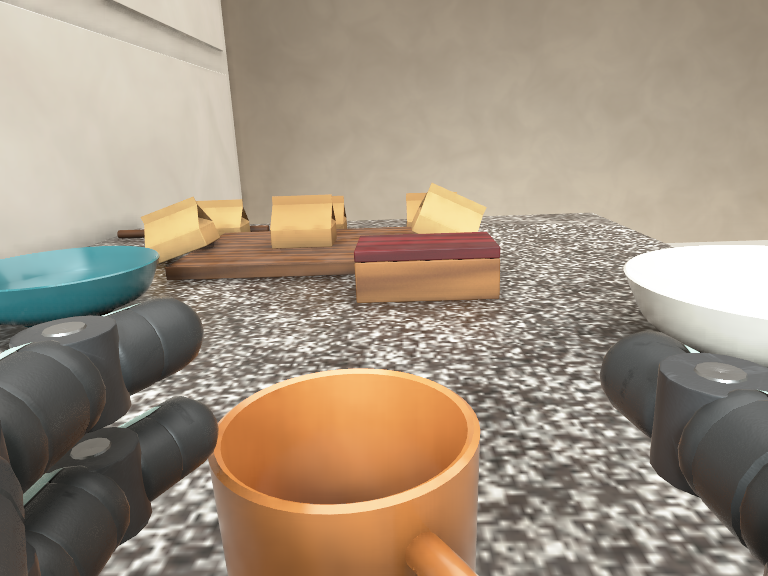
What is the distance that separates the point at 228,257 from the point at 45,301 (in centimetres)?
30.4

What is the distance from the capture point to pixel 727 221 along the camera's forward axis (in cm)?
517.3

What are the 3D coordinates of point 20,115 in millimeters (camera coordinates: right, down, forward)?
(-603, -286, 904)

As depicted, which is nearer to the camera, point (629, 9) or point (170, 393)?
point (170, 393)

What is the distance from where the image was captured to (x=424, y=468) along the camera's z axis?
22.3cm

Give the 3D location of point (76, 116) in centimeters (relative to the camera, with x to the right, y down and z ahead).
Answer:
(-59.8, -33.4, 106.1)

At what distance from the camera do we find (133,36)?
4.363 feet

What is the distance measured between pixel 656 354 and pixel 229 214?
1017 mm

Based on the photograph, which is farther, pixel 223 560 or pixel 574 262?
pixel 574 262

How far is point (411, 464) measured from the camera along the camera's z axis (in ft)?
0.744

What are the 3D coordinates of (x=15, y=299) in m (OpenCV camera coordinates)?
(-0.365, 0.011, 0.540)

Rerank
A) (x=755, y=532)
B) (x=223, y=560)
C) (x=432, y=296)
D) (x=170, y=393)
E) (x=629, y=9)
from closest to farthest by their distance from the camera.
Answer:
1. (x=755, y=532)
2. (x=223, y=560)
3. (x=170, y=393)
4. (x=432, y=296)
5. (x=629, y=9)

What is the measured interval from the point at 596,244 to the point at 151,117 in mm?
1112

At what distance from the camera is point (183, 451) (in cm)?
14.4

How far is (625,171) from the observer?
16.647ft

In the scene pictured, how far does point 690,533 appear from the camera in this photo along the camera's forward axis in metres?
0.268

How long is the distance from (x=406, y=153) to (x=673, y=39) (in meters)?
2.510

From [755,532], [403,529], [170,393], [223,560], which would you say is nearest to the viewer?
[755,532]

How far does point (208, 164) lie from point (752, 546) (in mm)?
1856

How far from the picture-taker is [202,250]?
34.99 inches

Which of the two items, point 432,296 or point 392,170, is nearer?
point 432,296

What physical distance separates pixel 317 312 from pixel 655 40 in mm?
5282

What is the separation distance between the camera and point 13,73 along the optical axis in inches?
35.07
